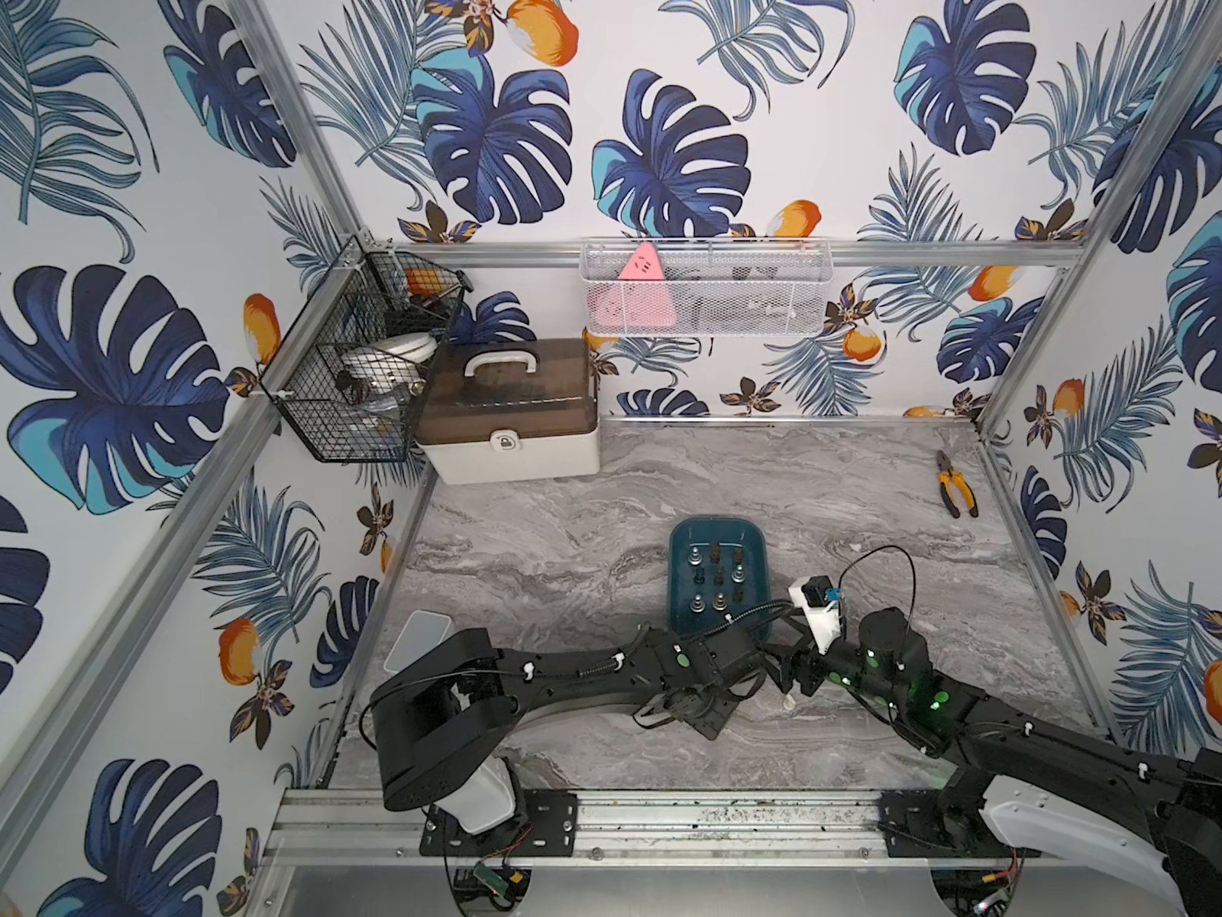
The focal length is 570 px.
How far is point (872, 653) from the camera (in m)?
0.633
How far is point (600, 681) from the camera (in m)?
0.526
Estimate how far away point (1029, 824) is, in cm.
59.1
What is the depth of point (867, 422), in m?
1.276
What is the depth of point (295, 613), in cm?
81.2
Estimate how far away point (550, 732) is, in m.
0.842
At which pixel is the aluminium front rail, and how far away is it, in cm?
(805, 827), 77.2 cm
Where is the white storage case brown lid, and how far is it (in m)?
(503, 409), 1.041 m
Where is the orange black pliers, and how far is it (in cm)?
(949, 479), 113.2 cm
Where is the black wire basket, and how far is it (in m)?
(347, 374), 0.860 m
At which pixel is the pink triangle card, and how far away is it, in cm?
(641, 286), 94.2 cm
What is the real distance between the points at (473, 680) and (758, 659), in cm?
32.1
